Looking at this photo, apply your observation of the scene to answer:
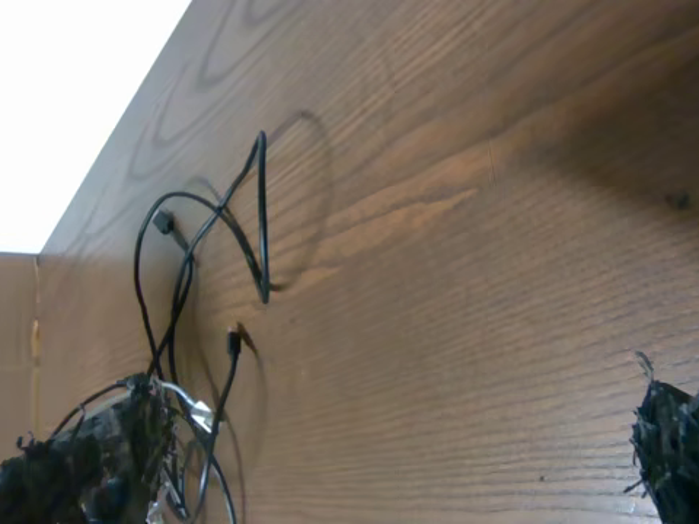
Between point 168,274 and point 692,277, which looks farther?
point 168,274

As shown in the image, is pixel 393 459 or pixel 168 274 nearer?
pixel 393 459

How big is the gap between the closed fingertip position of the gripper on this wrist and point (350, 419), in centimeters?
19.4

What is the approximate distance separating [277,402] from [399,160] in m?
0.188

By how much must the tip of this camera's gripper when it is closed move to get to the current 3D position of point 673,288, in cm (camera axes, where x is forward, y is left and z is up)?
(6.4, -10.7, 2.5)

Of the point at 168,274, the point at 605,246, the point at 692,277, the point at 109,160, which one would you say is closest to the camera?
the point at 692,277

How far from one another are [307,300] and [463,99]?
16.0 cm

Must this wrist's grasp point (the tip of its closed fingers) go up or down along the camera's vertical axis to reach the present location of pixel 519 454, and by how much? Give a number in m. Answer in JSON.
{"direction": "down", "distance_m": 0.049}

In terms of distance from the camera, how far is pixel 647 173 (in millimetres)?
167

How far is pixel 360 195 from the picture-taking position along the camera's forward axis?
0.285m

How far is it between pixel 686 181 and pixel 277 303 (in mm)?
259

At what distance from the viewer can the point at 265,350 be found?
13.82 inches

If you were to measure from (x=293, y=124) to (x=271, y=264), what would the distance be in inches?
4.03

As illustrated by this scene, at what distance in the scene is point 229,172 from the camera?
411 millimetres

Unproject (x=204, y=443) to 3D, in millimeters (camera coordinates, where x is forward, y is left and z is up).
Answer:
(411, 122, -154)

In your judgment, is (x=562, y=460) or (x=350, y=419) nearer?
(x=562, y=460)

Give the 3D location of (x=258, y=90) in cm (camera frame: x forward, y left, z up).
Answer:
(38.4, 7.2, 13.7)

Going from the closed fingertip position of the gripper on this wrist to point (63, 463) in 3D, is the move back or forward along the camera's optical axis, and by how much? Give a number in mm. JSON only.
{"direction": "back", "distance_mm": 24}

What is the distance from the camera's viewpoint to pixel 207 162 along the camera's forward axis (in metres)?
0.443

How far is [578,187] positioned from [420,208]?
85mm

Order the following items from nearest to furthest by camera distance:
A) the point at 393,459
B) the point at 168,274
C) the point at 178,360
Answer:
1. the point at 393,459
2. the point at 178,360
3. the point at 168,274

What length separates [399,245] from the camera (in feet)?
0.849

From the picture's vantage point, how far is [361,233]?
28.2cm

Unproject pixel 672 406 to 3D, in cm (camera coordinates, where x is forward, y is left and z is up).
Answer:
(8.0, -5.8, -2.6)

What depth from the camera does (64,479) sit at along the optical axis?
71 millimetres

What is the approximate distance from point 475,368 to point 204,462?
0.946ft

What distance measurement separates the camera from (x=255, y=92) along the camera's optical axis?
38.6 centimetres
